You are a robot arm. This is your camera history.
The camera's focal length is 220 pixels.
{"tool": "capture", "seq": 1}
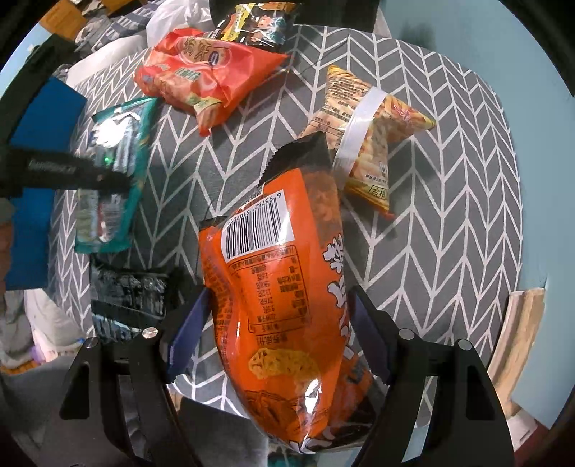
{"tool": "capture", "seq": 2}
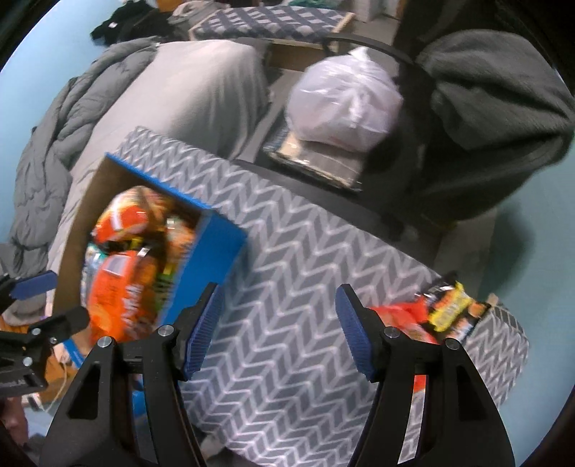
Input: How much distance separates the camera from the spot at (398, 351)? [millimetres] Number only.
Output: 61
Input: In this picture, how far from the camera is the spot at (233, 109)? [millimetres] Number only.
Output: 916
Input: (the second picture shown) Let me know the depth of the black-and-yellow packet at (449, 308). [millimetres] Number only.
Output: 184
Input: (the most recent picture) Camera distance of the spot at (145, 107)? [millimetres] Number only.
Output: 748
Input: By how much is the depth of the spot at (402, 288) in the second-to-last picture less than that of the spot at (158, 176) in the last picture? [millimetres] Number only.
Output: 111
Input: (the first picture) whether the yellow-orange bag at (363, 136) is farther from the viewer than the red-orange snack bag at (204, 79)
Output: no
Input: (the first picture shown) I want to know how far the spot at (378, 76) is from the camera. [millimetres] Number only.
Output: 225
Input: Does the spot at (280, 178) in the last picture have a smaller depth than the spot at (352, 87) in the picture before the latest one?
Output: no
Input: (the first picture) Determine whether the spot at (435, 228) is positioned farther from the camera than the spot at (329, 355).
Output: yes
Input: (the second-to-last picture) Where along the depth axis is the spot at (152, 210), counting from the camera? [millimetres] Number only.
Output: 250
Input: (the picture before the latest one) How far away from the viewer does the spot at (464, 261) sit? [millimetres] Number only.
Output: 195
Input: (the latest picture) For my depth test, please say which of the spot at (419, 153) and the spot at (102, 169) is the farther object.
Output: spot at (419, 153)
